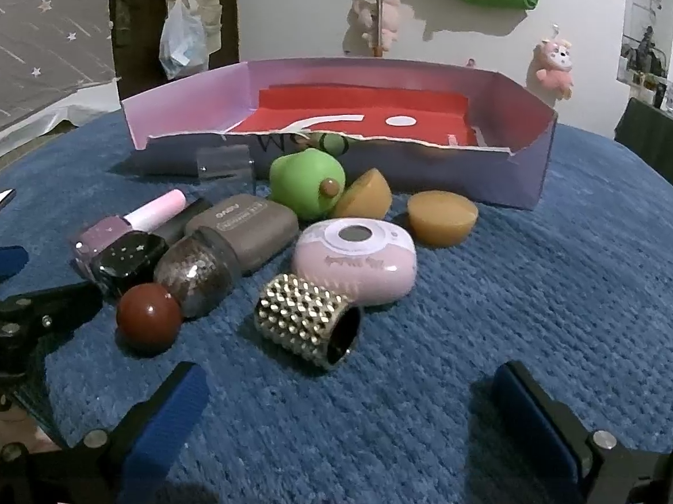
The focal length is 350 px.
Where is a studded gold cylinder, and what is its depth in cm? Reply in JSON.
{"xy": [311, 323], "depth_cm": 11.0}
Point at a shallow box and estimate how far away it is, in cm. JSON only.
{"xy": [532, 165], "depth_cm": 19.1}
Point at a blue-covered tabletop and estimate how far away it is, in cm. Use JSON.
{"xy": [578, 269], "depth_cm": 16.4}
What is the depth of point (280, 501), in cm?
8.4
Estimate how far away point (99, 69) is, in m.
0.67
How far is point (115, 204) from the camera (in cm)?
22.6
